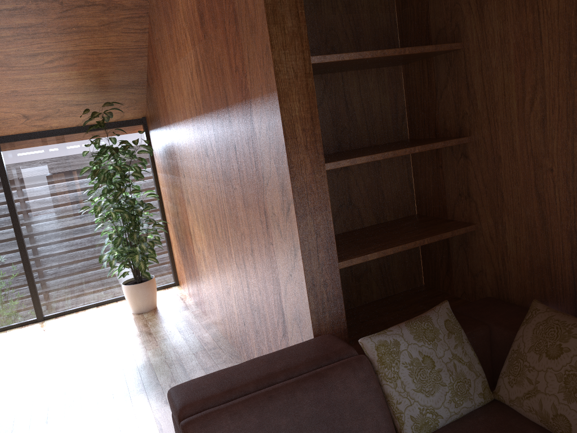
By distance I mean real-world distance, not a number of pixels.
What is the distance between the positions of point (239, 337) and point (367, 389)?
1.51 metres

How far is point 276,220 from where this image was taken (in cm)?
198

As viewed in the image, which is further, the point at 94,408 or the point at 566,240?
the point at 94,408

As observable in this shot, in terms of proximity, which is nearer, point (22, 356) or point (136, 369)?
point (136, 369)

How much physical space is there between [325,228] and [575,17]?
41.7 inches

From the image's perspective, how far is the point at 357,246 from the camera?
2091 millimetres

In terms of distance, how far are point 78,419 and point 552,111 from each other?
8.49ft

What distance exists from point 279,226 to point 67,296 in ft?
10.2

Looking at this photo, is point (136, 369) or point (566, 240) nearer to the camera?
point (566, 240)

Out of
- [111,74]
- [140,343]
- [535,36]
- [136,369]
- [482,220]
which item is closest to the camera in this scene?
[535,36]

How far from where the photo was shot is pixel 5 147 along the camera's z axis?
400 centimetres

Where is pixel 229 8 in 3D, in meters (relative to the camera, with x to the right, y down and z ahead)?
(-0.27, -0.83, 1.96)

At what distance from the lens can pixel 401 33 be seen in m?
2.35

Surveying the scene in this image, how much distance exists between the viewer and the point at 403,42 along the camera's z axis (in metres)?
2.35

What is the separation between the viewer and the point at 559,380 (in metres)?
1.46

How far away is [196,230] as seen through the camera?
3.44 m

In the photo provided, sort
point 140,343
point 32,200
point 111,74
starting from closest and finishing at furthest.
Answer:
point 140,343
point 111,74
point 32,200

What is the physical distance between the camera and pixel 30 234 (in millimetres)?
4143

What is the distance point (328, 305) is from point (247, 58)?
99 cm

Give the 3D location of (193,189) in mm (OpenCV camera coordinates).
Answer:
(-670, -192, 3244)

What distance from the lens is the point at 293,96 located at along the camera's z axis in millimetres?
1737

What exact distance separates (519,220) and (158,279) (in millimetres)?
3475

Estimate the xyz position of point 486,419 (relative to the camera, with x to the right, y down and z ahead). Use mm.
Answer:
(603, 636, 1586)
